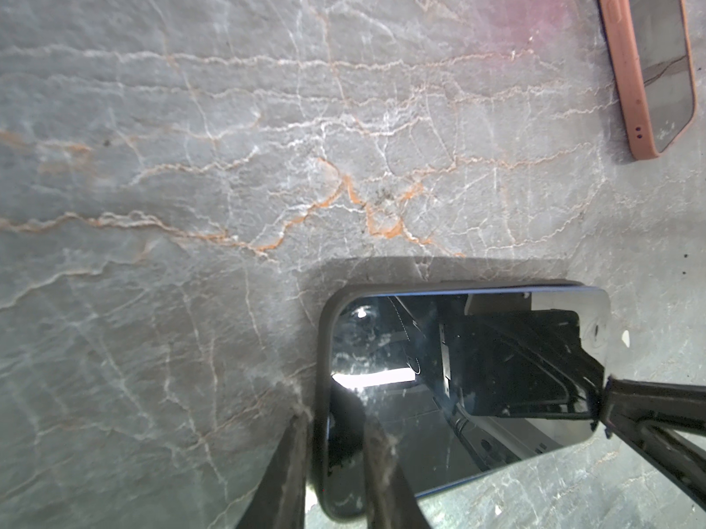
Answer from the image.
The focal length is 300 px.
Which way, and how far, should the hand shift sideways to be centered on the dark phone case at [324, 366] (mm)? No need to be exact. left 2 millimeters
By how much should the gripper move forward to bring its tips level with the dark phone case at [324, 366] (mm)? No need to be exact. 10 millimeters
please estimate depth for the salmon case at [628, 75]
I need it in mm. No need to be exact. 170 millimeters
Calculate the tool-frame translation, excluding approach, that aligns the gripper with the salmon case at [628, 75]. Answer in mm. right 172 millimeters, up 101 millimeters
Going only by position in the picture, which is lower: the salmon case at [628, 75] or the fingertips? the fingertips
